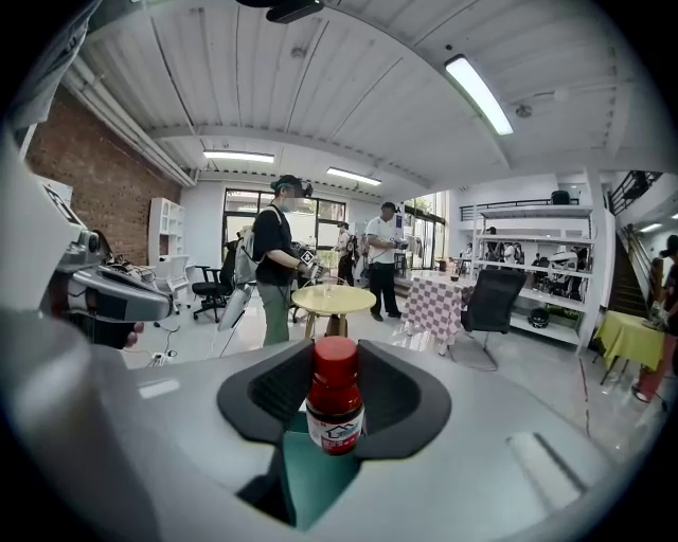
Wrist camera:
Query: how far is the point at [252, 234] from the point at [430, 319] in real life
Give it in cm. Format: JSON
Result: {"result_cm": 190}
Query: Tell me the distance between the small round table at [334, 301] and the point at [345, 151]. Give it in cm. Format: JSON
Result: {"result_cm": 278}
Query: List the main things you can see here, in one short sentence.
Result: There is a red-capped bottle in a dark gripper, a round yellow table, a checkered tablecloth, office chairs, white shelves, a staircase and several people.
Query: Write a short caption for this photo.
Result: A gripper holds a small item in a bright, white-ceilinged workshop while people stand in the background.
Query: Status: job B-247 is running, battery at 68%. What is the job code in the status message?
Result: The job code is B-247.
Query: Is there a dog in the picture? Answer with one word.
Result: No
